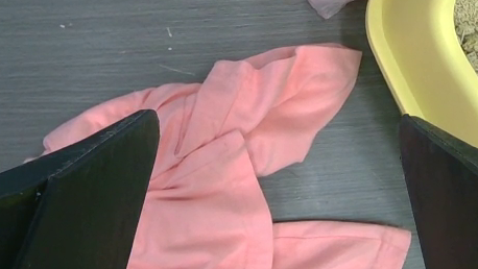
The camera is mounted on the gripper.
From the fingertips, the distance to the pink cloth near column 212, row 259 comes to 23.7 cm.
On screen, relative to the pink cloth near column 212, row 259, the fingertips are higher.
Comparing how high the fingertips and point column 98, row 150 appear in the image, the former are higher.
